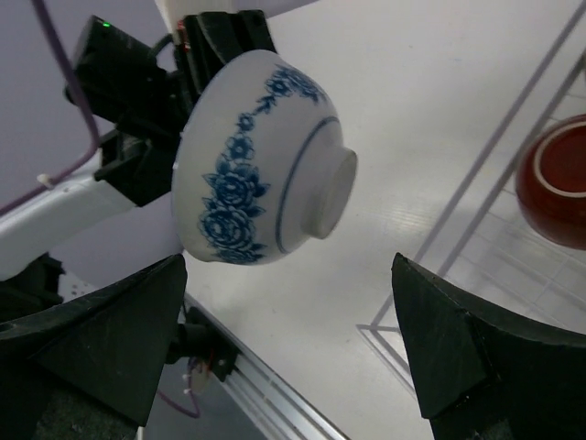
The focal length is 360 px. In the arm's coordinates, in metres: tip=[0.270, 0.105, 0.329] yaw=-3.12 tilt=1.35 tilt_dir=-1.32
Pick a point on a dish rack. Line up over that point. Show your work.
Dish rack: pixel (499, 260)
Where the gripper would land: (524, 321)
Error right in the picture ≈ -0.011 m
Error up in the picture ≈ 0.064 m
Picture right, in the arm's axes = (cos(yaw), sin(yaw)) = (cos(-3.12), sin(-3.12)) = (-1.000, -0.022)
Picture up, in the arm's axes = (-sin(yaw), cos(yaw)) = (0.022, -1.000)
Move = error right × picture right + error up × picture up = -0.011 × (-1.000, -0.022) + 0.064 × (0.022, -1.000) = (0.012, -0.064) m
New position = tip + move = (0.270, 0.105) + (0.012, -0.064) = (0.282, 0.041) m
Length of the move = √(0.012² + (-0.064)²) = 0.065 m
Lined up to begin with (within 0.02 m)? 0.065 ≥ 0.02, so no
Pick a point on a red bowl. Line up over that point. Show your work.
Red bowl: pixel (552, 167)
Where the gripper would land: (524, 321)
Error right in the picture ≈ 0.071 m
Error up in the picture ≈ 0.101 m
Picture right, in the arm's axes = (cos(yaw), sin(yaw)) = (cos(-3.12), sin(-3.12)) = (-1.000, -0.022)
Picture up, in the arm's axes = (-sin(yaw), cos(yaw)) = (0.022, -1.000)
Move = error right × picture right + error up × picture up = 0.071 × (-1.000, -0.022) + 0.101 × (0.022, -1.000) = (-0.069, -0.103) m
New position = tip + move = (0.270, 0.105) + (-0.069, -0.103) = (0.201, 0.002) m
Length of the move = √((-0.069)² + (-0.103)²) = 0.124 m
Lined up to begin with (within 0.02 m)? 0.124 ≥ 0.02, so no
